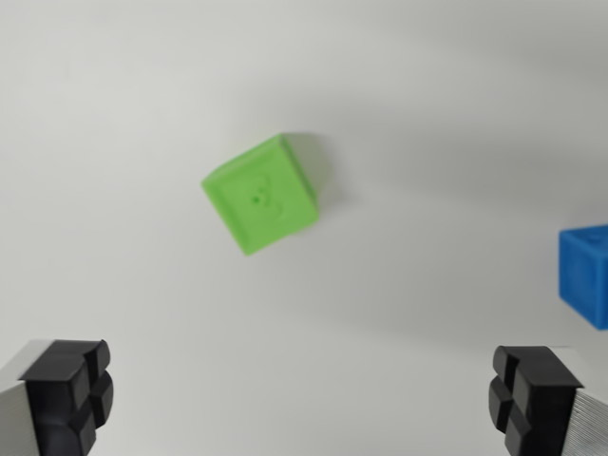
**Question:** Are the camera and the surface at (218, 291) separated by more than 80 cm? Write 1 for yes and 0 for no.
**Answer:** 0

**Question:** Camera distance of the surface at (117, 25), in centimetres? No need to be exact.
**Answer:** ~32 cm.

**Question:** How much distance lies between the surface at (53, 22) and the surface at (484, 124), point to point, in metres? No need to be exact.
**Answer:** ~0.30 m.

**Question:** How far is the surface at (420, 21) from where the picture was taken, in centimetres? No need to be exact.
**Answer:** ~32 cm.

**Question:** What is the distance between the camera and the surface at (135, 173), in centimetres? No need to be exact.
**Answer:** ~34 cm.

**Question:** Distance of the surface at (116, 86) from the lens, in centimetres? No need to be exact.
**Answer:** ~33 cm.

